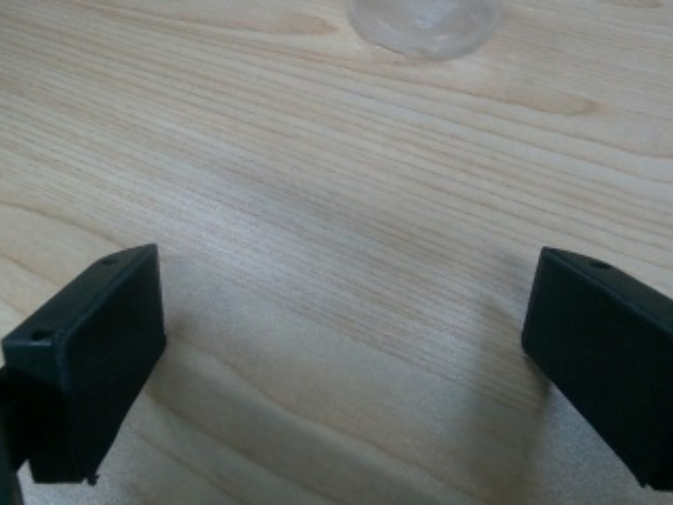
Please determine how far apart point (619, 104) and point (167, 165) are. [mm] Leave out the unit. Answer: 132
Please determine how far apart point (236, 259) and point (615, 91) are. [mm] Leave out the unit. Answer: 123
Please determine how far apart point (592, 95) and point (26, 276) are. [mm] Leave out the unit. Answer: 164
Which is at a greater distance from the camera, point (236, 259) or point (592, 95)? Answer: point (592, 95)
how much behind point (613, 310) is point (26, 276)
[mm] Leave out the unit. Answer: 30
